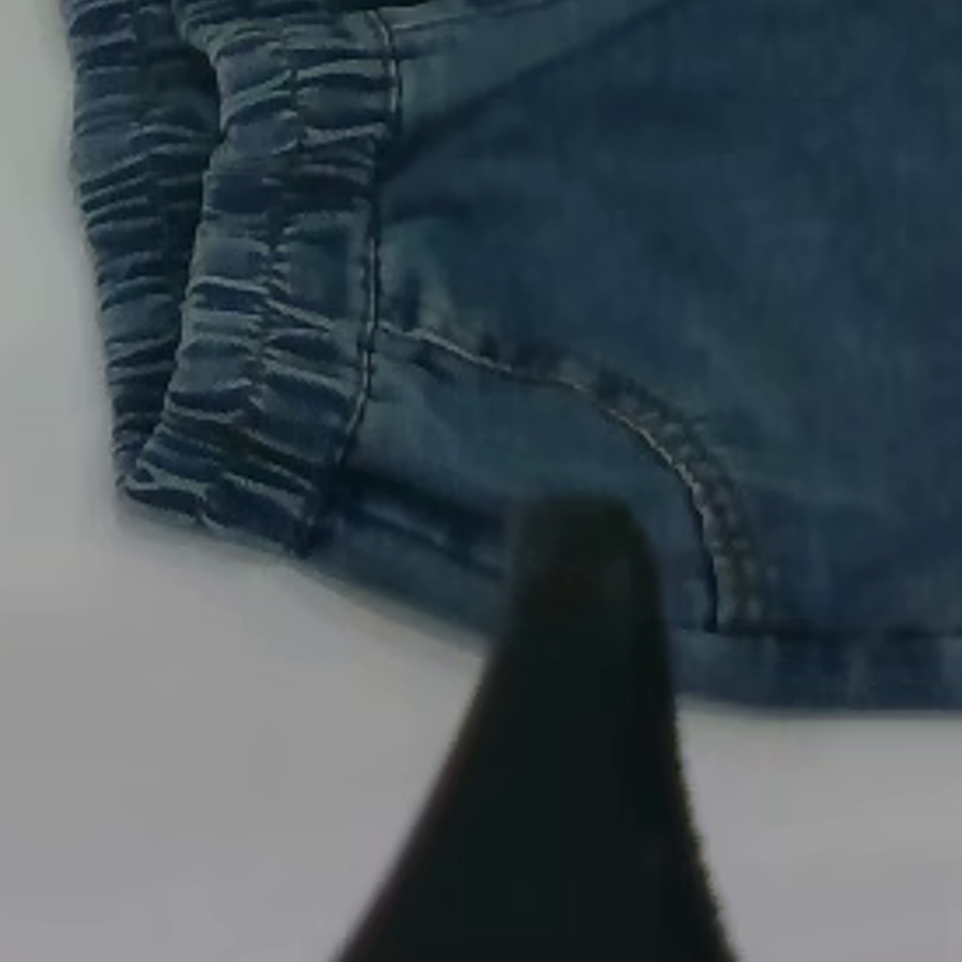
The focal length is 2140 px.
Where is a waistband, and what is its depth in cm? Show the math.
Pixel: (225, 194)
Edges: (73, 173), (386, 132)
Apparent size = sqrt((386 - 73)^2 + (173 - 132)^2) = 316 px
Real size: about 7.6 cm
Depth = focal length * real size / apparent size = 2140 * 7.6 / 316 = 51.5 cm
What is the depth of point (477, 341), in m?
0.480
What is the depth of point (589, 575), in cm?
11.4
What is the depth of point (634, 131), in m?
0.517
